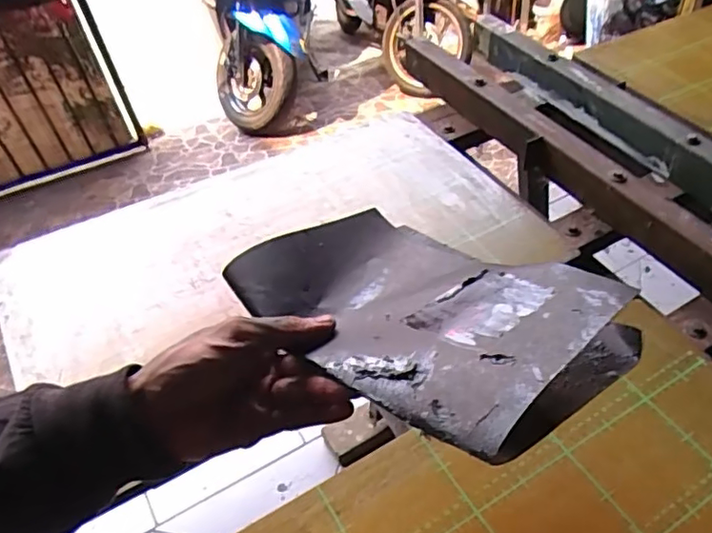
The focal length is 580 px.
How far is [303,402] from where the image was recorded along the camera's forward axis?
0.367 meters

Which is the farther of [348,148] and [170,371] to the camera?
[348,148]

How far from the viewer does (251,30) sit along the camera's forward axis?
2.420 meters

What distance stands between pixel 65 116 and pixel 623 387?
233.2 cm

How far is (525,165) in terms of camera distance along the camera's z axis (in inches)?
32.14

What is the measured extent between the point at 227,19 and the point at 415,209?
197.4 centimetres

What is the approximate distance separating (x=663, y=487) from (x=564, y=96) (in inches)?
24.94

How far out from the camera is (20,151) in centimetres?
237.4

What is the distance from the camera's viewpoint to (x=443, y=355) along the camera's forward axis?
329mm

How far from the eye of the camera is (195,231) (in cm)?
76.5

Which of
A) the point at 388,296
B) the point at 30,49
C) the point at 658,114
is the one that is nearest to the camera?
the point at 388,296

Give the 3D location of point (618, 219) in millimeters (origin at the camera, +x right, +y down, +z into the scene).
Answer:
(329, -60, 705)

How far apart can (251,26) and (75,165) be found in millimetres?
852

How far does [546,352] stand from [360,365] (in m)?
0.109

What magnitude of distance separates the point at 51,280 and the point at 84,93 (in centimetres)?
184.7

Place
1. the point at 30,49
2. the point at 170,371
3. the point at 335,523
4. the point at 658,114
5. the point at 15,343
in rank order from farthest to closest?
the point at 30,49 → the point at 658,114 → the point at 15,343 → the point at 335,523 → the point at 170,371

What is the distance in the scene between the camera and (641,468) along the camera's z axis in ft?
1.552

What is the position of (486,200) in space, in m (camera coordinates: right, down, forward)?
(0.173, -0.086, 0.763)

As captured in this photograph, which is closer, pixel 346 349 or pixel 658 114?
pixel 346 349

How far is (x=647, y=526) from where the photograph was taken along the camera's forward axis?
0.441 meters

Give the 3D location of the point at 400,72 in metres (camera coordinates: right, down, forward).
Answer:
(0.213, -0.855, 2.699)

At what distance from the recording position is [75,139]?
7.945ft

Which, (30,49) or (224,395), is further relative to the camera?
(30,49)
